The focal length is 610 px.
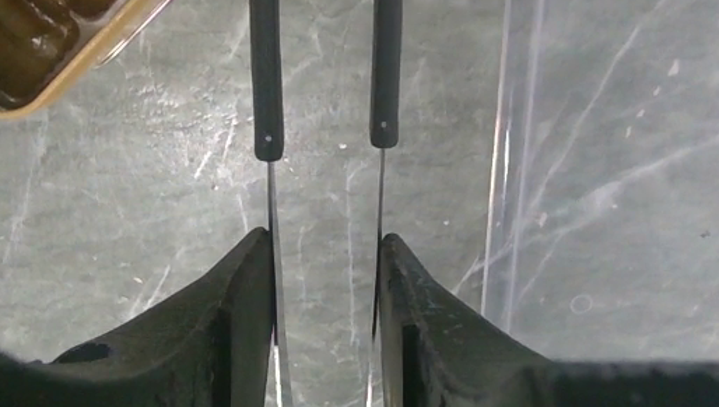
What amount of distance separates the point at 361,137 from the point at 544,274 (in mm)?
111

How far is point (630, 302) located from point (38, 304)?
28.7 cm

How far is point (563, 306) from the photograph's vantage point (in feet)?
0.970

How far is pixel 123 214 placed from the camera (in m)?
0.270

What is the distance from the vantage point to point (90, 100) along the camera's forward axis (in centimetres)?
24.4

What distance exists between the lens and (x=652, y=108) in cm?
24.8

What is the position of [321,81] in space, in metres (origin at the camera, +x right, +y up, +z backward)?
(-0.015, 0.049, -0.241)

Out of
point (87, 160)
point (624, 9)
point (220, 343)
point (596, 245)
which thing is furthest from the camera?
point (596, 245)

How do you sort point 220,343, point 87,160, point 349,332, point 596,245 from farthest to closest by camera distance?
point 349,332 > point 596,245 > point 87,160 > point 220,343

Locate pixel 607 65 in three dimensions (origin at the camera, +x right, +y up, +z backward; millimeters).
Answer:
(99, 55, -238)

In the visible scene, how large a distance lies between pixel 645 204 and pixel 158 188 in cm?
21.5

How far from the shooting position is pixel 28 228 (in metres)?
0.273

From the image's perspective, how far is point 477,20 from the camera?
23.0 centimetres

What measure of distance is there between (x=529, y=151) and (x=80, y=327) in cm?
23.1

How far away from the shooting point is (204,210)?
26.9 centimetres

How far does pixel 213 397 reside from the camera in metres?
0.080

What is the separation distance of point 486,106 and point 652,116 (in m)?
0.070

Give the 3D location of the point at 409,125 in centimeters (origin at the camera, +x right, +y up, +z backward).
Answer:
(2.1, 3.3, -25.0)

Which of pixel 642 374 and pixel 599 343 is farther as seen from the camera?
pixel 599 343

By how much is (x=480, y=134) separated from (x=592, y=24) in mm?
61

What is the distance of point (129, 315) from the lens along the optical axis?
297 millimetres

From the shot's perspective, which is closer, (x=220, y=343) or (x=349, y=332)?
(x=220, y=343)

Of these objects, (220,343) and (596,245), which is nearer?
(220,343)
